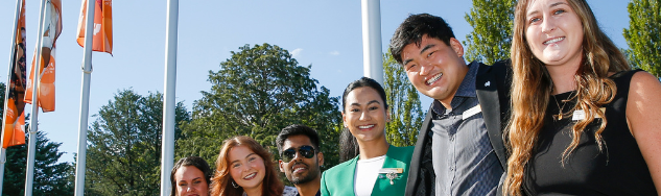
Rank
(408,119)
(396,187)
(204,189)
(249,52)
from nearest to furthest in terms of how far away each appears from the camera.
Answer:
1. (396,187)
2. (204,189)
3. (408,119)
4. (249,52)

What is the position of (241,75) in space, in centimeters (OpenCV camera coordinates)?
(-377, -96, 2612)

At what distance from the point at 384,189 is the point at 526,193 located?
1238 millimetres

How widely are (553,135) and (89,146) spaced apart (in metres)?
37.2

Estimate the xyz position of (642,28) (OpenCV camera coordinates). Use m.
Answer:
(11.00, -2.45, 20.55)

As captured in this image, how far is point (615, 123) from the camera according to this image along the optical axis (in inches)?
65.0

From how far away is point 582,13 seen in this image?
1924 millimetres

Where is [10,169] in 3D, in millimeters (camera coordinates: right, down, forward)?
(-13495, 3040, 26486)

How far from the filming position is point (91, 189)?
3022 cm

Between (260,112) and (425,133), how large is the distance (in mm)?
23132

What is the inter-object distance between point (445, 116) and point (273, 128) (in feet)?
71.3

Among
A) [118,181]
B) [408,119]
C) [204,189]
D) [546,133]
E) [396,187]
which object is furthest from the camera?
[118,181]

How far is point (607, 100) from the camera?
5.57 ft

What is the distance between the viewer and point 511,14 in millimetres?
19236

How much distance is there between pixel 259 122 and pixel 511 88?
2331 centimetres

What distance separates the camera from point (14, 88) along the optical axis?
13.5 m

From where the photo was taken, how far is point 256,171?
4.37 meters

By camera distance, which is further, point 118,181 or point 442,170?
point 118,181

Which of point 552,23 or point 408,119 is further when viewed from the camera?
point 408,119

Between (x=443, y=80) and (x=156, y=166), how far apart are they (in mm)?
31611

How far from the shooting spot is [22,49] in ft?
46.0

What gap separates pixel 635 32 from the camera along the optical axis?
2057cm

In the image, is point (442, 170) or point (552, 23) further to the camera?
point (442, 170)
